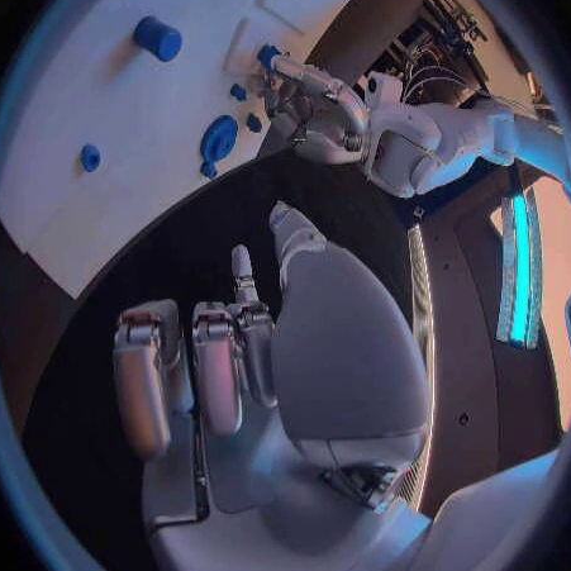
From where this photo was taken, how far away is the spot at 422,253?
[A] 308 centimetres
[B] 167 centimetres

[B] 167 centimetres

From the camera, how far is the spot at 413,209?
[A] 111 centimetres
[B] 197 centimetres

[B] 197 centimetres

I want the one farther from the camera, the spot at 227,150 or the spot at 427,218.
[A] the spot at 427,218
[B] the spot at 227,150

[A] the spot at 427,218

